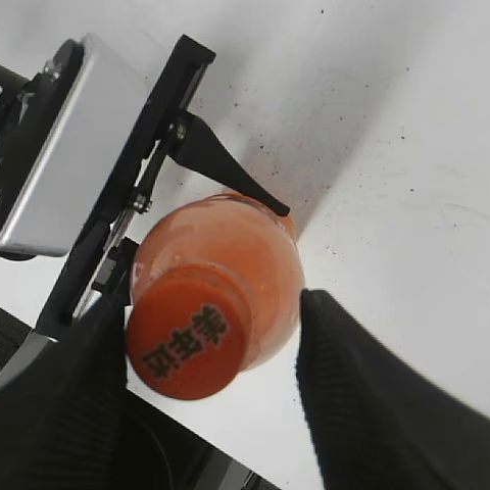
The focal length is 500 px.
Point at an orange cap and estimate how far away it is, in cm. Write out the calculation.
Pixel: (190, 321)
Endpoints: (177, 397), (197, 267)
Size in the image = sqrt((197 - 177)^2 + (397 - 267)^2) = 132 px
Physical size: about 3.0 cm
Depth = focal length * physical size / size in the image = 500 * 3.0 / 132 = 11.4 cm
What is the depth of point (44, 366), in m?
0.085
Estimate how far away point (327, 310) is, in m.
0.105
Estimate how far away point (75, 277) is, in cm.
23.9
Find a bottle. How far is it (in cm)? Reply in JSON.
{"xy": [217, 281], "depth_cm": 11.7}
